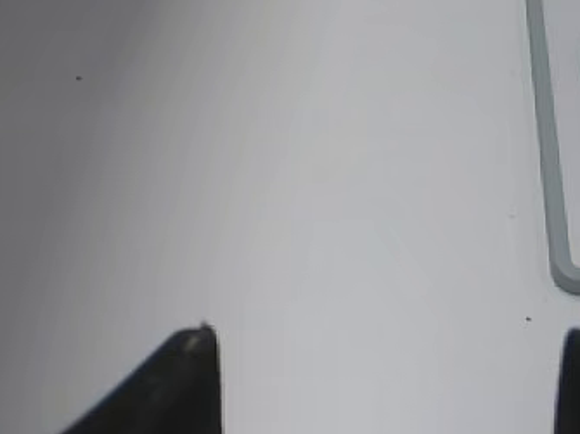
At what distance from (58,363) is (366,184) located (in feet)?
0.540

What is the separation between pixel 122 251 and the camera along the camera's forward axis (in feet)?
1.373

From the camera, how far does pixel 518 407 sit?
0.351 meters

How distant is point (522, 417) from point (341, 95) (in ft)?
0.662

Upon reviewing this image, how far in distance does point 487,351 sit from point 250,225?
0.425ft

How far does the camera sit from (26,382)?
1.255 feet

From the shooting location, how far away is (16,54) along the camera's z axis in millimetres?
511

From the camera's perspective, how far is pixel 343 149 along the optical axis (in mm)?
442

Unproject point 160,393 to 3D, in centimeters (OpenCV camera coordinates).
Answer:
(-1.4, 2.0, 10.0)

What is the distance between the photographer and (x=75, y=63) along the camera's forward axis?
502 mm

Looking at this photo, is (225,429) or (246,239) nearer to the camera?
(225,429)

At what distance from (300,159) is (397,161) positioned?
0.165 feet

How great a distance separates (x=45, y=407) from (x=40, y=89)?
19.5 cm

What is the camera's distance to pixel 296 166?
0.439 meters

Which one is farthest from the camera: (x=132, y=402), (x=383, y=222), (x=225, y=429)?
(x=383, y=222)

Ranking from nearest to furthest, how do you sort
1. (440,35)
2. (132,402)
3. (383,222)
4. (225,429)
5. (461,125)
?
(132,402)
(225,429)
(383,222)
(461,125)
(440,35)

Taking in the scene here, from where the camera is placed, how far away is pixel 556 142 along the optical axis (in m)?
0.425

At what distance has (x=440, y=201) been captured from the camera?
41.6cm

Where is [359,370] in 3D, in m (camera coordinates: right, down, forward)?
(0.030, 0.066, 0.368)

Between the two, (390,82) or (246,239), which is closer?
(246,239)

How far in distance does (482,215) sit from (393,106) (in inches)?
3.36

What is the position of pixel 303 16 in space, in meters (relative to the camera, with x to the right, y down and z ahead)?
(0.008, -0.121, 0.508)

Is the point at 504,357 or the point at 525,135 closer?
the point at 504,357
